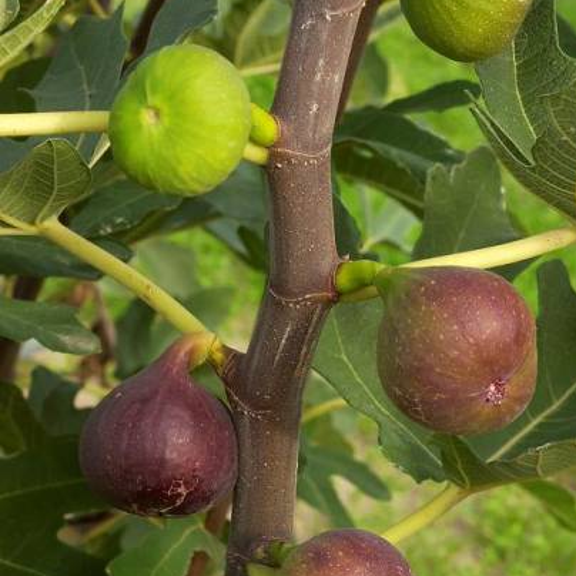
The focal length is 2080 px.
Input: Does the purple ripe fig at (160, 442) surpass 10 centimetres in width? (yes/no)
Output: no
Input: What's the depth of the purple ripe fig at (160, 442) in this frame?
Output: 61.1 centimetres
Input: Find the true width of the fig stem at (133, 284).
Output: 0.6 centimetres
Input: What's the camera's distance to the fig stem at (133, 284)?
Output: 64.9 centimetres
